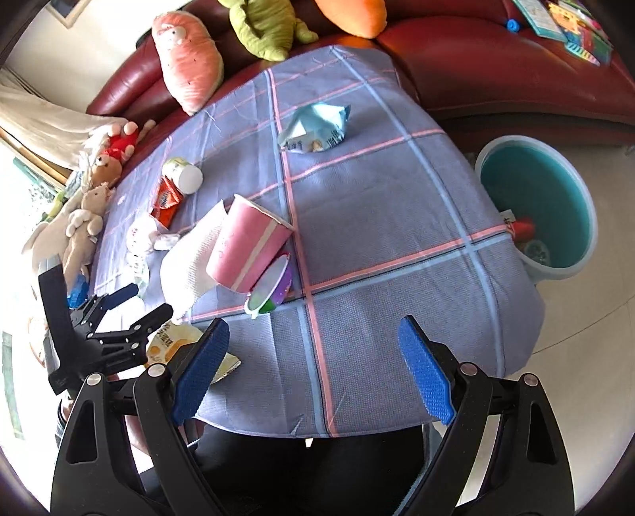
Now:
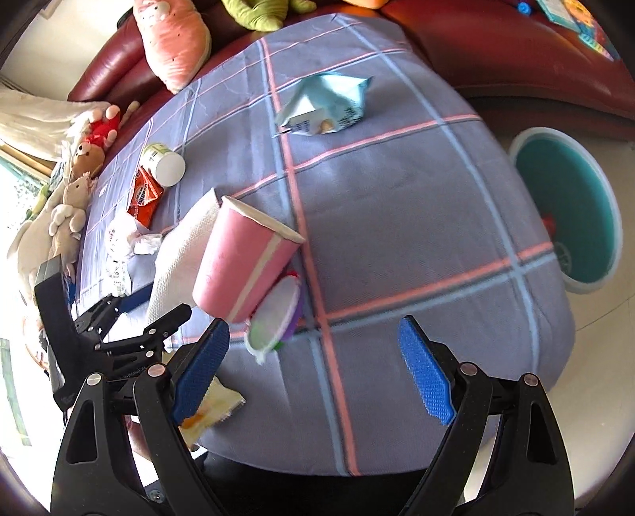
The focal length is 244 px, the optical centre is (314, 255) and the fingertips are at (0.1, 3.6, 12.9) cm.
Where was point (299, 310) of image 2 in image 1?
[290, 283]
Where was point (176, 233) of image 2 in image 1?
[191, 233]
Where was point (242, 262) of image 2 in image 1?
[247, 241]
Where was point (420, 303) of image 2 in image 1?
[384, 275]
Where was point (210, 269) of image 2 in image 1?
[223, 246]
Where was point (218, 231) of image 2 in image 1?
[229, 218]
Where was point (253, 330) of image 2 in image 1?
[252, 300]
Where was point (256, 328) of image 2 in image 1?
[255, 299]
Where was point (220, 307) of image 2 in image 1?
[227, 277]
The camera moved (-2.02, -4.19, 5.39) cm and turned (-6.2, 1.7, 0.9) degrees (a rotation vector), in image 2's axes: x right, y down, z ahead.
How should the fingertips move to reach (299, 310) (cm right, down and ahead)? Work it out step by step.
Same point in image 1: (290, 283)
Lens distortion: small
Corrected for the turn = (290, 283) rotated by (6.2, -1.7, -0.9) degrees = (283, 257)
Parallax in y = 257 - 310 = -53 px
Pixels from centre = 257 - 255 = 2 px
Depth = (focal length * move down - pixels from centre * move ahead) / parallax = (244 * (-4.19) - 2 * 5.39) / (-53) = (-1022.36 - 10.78) / (-53) = -1033.14 / (-53) = 19.5 cm
Right of the camera = (x - centre x) * depth / focal length = (299 - 314) * 19.5 / 244 = -1.2 cm
Down from the camera = (y - centre y) * depth / focal length = (310 - 255) * 19.5 / 244 = 4.4 cm
Offset = (right, down, depth) - fingertips = (-1.2, 4.4, 19.5) - (0.1, 3.6, 12.9) = (-1.3, 0.8, 6.6) cm
Would the fingertips close on that exact spot? no
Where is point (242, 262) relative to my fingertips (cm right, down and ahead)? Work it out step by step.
Same point in image 1: (247, 241)
Lens distortion: small
Corrected for the turn = (247, 241) rotated by (6.2, -1.7, -0.9) degrees = (238, 215)
Parallax in y = 215 - 262 = -47 px
Pixels from centre = 215 - 255 = -40 px
Depth = (focal length * move down - pixels from centre * move ahead) / parallax = (244 * (-4.19) - (-40) * 5.39) / (-47) = (-1022.36 - (-215.6)) / (-47) = -806.76 / (-47) = 17.2 cm
Right of the camera: about -5.2 cm
Down from the camera: about 0.5 cm
Offset = (right, down, depth) - fingertips = (-5.2, 0.5, 17.2) - (0.1, 3.6, 12.9) = (-5.3, -3.1, 4.3) cm
Would the fingertips close on that exact spot? no
